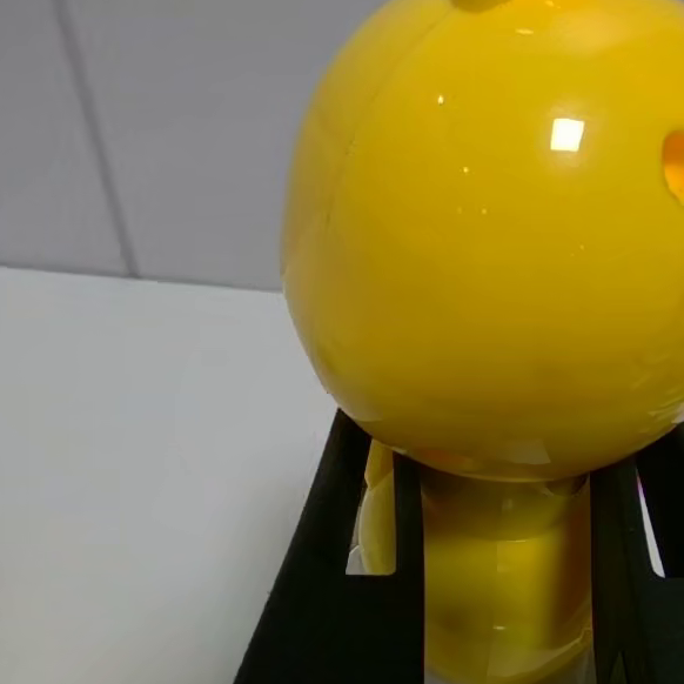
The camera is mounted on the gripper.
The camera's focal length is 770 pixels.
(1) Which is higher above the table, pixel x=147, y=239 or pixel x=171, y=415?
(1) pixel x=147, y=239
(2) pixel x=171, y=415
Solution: (1) pixel x=147, y=239
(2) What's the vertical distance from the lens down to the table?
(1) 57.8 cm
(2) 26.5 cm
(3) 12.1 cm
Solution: (2) 26.5 cm
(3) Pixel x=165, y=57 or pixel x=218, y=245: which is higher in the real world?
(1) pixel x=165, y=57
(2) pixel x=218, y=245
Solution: (1) pixel x=165, y=57
